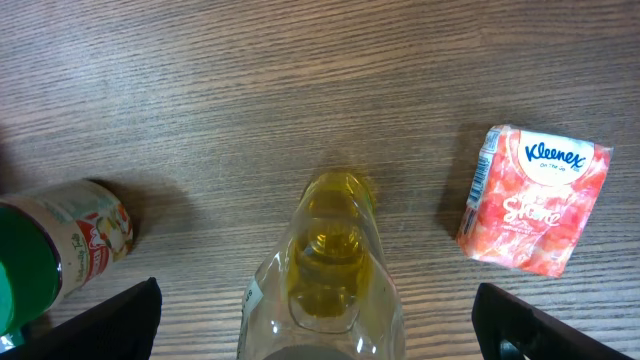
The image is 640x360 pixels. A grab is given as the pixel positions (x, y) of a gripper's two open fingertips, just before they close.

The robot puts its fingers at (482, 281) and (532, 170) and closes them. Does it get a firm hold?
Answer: No

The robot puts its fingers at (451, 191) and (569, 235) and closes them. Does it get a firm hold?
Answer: Yes

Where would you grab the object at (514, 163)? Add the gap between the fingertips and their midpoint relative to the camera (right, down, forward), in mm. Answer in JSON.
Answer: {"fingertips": [[444, 168], [599, 204]], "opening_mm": 89, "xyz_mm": [117, 4, 184]}

